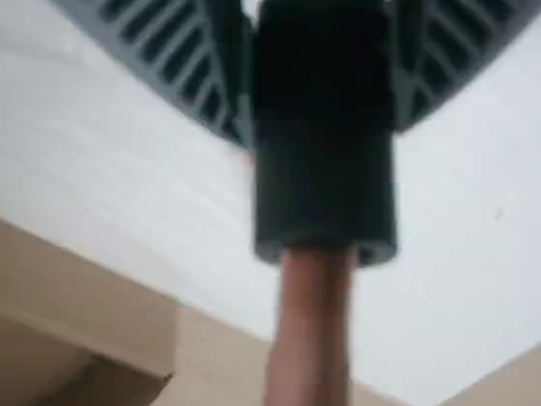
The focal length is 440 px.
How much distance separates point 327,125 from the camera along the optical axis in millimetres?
111

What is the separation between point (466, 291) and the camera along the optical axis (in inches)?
12.35

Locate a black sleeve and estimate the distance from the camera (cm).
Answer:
[321,155], 11.0 cm

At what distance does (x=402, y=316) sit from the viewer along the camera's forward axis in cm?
31.7

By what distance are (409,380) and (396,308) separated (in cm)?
4.9

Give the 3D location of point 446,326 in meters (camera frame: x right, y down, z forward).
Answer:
(0.123, 0.087, 0.309)

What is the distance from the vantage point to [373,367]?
0.32 m

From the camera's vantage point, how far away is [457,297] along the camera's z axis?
31.3 cm

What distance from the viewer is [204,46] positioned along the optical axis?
0.10 m

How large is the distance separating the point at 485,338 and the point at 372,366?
0.259ft

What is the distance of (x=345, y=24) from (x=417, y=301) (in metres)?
0.25

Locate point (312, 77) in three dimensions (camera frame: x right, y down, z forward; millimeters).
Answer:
(10, -31, 111)

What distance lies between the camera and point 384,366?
1.026 feet

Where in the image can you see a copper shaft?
(307, 351)

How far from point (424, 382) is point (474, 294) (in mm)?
71

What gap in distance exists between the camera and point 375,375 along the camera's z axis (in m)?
0.31
